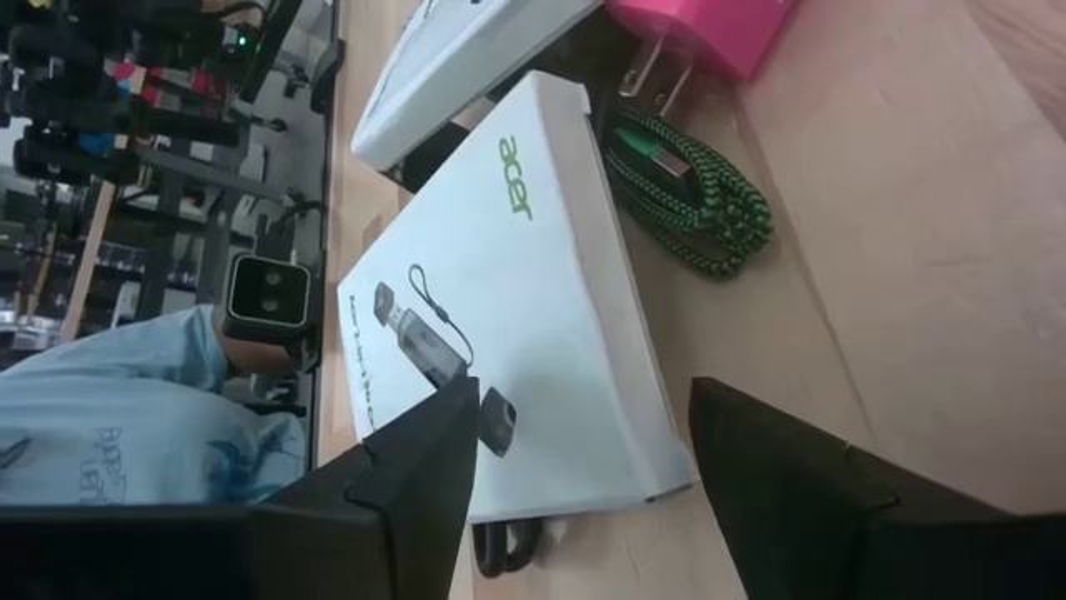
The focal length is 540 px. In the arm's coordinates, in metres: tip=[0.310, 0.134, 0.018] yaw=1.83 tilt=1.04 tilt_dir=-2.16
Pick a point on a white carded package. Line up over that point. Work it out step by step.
White carded package: pixel (502, 249)
Spot straight below the gripper: (588, 397)
Gap right in the picture: about -0.007 m
Gap up in the picture: about 0.030 m
Picture right, in the arm's axes = (cos(yaw), sin(yaw)) = (cos(1.83), sin(1.83)) = (-0.256, 0.967)
Picture up, in the arm's axes = (-sin(yaw), cos(yaw)) = (-0.967, -0.256)
Move = gap right * picture right + gap up * picture up = -0.007 * (-0.256, 0.967) + 0.030 * (-0.967, -0.256) = (-0.027, -0.014) m
Goal = tip + move = (0.310, 0.134) + (-0.027, -0.014) = (0.283, 0.120) m
Length of the move = sqrt((-0.027)^2 + (-0.014)^2) = 0.030 m
Lined up before the move (within 0.02 m)? 0.030 >= 0.02, so no
